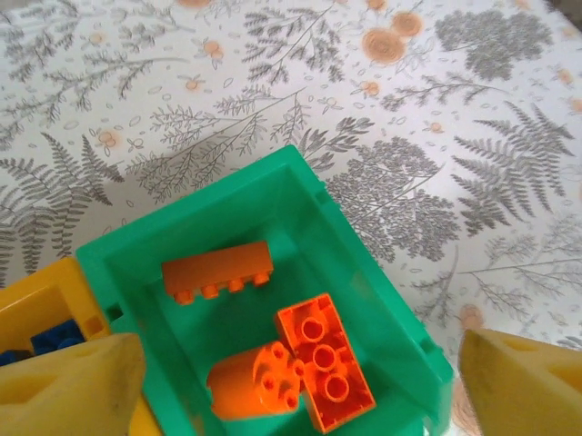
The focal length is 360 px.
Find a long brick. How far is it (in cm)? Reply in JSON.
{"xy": [218, 272], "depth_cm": 20.8}
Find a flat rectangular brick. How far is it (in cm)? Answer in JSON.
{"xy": [325, 359], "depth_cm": 19.3}
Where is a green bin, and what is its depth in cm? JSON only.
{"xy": [362, 272], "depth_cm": 17.7}
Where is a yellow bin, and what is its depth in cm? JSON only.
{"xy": [32, 300], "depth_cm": 15.5}
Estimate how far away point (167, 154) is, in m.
0.266
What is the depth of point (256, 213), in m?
0.231
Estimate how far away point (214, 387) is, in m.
0.177
